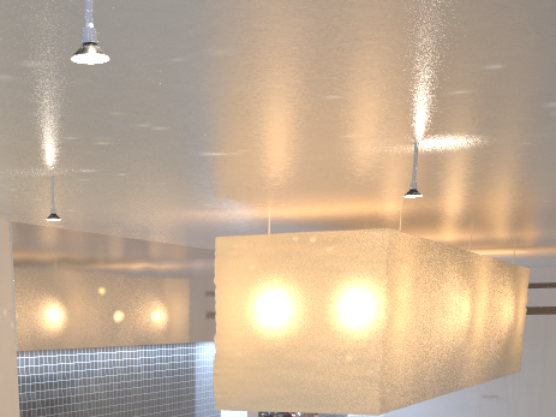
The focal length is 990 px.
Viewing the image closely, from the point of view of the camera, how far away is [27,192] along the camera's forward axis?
89.0 inches

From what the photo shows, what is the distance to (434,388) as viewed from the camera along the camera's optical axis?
303 cm

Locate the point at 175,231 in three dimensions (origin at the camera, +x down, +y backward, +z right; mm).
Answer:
(57, -3253, -305)

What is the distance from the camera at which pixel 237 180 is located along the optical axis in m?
2.16

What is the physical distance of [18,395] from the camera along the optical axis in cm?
281

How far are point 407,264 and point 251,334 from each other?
418 mm

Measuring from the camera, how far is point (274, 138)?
1698mm

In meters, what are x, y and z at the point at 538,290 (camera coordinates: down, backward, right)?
(0.44, -5.91, 1.41)

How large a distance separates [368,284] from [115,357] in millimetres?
1349

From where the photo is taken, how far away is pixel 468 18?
110 centimetres

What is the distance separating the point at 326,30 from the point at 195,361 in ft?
10.4

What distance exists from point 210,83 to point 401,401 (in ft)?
5.10

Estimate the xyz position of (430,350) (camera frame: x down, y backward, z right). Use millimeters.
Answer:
(375, -2970, 437)

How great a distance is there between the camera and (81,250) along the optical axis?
3175mm

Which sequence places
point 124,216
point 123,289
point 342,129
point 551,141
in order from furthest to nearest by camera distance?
1. point 123,289
2. point 124,216
3. point 551,141
4. point 342,129

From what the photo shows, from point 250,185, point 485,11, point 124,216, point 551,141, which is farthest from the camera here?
point 124,216

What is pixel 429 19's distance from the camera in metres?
1.10

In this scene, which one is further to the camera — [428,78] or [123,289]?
[123,289]

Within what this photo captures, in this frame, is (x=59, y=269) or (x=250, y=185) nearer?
(x=250, y=185)

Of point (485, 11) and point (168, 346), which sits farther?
point (168, 346)

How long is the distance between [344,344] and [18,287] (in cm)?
94

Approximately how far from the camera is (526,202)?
2.67 meters

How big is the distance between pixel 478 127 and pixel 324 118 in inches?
9.8
